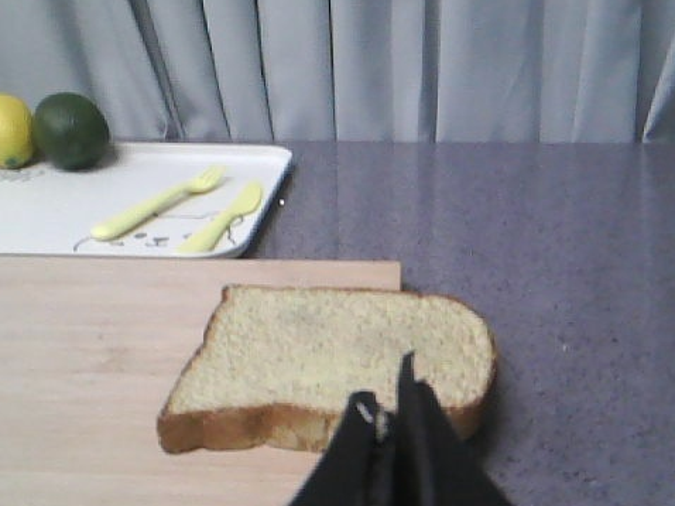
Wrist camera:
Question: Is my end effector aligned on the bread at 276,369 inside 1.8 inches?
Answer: No

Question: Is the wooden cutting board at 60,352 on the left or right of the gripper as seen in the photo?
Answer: left

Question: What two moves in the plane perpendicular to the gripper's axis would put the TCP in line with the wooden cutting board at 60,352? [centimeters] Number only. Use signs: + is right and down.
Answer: (-16.8, 10.3)

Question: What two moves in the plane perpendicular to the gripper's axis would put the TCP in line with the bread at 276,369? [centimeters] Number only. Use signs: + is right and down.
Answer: (-5.1, 8.9)

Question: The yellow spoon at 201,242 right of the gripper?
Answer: No

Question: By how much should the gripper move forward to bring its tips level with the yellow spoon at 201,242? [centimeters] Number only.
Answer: 37.7

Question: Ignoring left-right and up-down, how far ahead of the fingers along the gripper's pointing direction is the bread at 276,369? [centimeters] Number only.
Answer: 17.6

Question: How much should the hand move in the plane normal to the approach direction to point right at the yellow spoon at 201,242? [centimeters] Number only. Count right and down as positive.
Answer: (-13.6, 10.1)

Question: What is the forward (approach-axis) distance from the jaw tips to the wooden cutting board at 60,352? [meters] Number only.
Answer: 0.218

